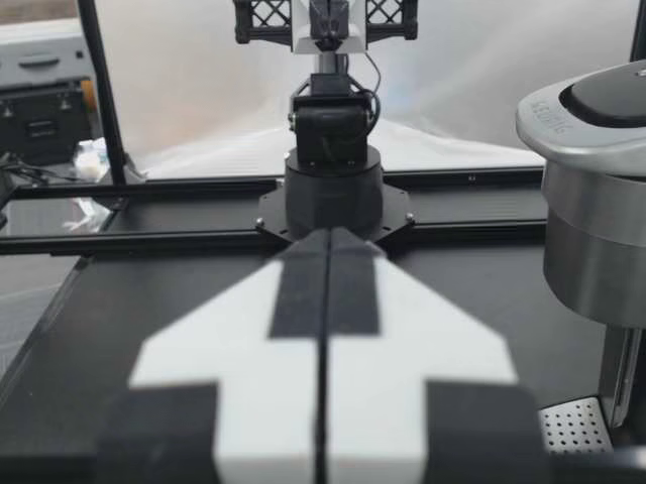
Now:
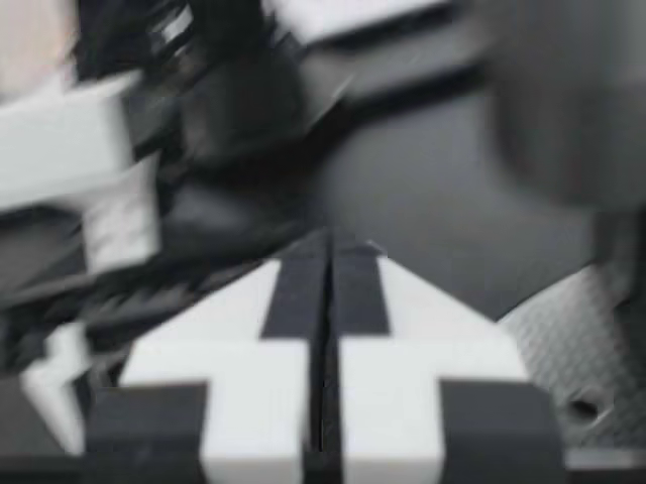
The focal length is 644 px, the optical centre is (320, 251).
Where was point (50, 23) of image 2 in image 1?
[174, 110]
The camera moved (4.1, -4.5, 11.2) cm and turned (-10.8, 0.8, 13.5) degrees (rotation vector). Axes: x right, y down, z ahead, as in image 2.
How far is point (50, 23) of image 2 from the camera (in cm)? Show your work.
In image 1: (174, 110)
Lens distortion: small
With the camera's turn undone = (174, 110) rotated by (10.8, -0.8, -13.5) degrees = (111, 19)
Parallax in x = 111 - 50 = 61 px
Pixels from centre = 111 - 320 = -209 px
Depth = (focal length * move right - pixels from centre * move ahead) / parallax = (644 * 4.1 - (-209) * 11.2) / 61 = (2640.4 - (-2340.8)) / 61 = 4981.2 / 61 = 81.7 cm
